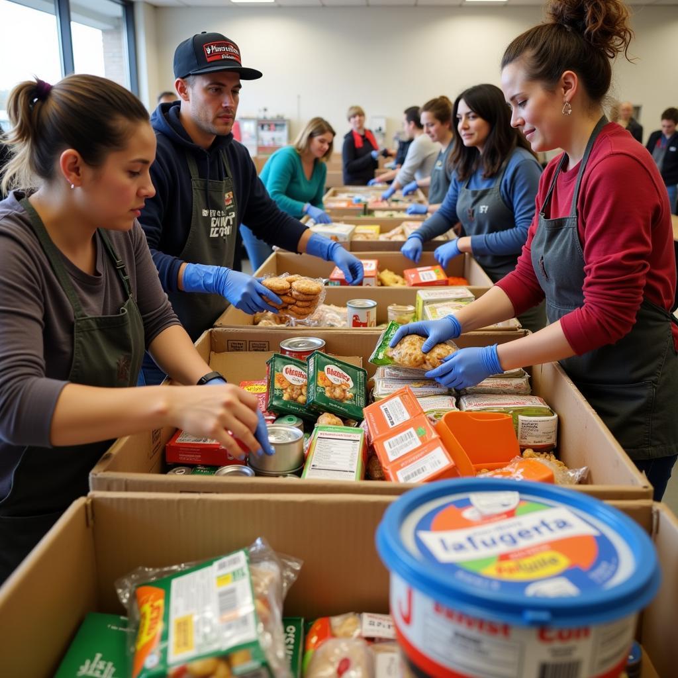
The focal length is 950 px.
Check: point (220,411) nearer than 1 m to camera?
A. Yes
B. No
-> B
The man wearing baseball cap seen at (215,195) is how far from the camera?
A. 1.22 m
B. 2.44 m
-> B
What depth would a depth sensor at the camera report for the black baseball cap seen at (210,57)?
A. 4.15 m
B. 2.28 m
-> B
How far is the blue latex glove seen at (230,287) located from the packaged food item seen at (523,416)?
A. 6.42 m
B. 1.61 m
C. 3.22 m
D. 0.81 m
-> D
